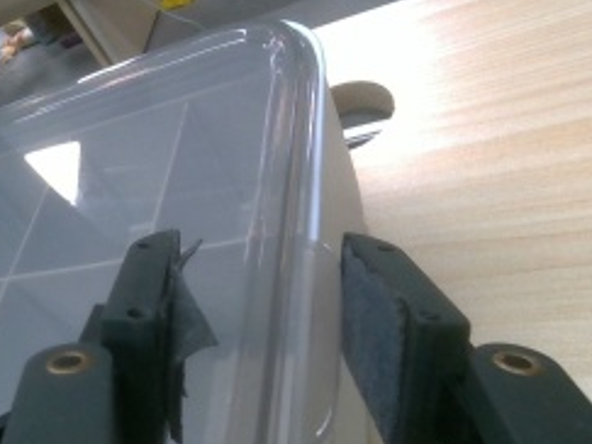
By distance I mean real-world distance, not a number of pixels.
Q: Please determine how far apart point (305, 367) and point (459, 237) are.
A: My estimate is 133 millimeters.
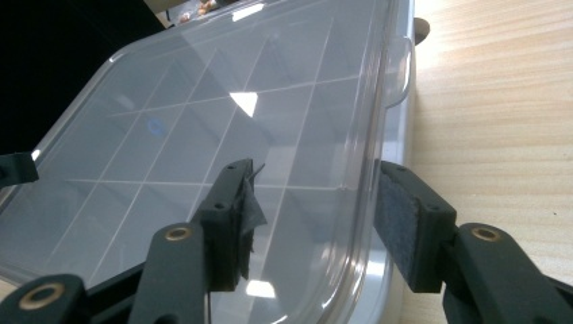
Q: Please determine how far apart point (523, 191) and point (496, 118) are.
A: My estimate is 56 millimeters.
